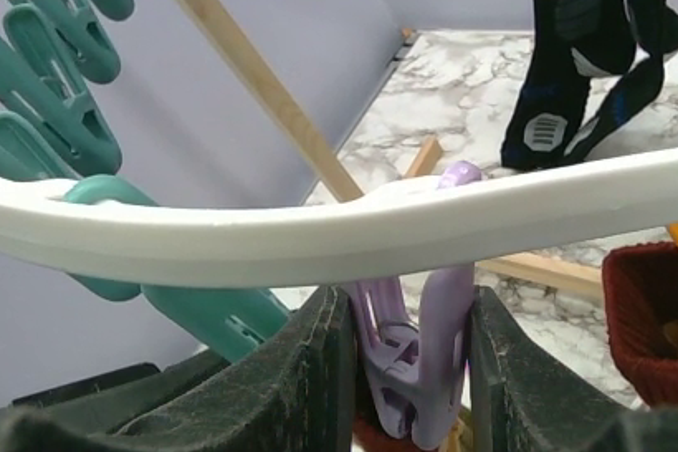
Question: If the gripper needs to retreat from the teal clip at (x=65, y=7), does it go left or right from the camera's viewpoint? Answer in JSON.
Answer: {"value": "right"}

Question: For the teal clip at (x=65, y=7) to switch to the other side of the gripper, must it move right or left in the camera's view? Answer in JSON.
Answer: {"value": "right"}

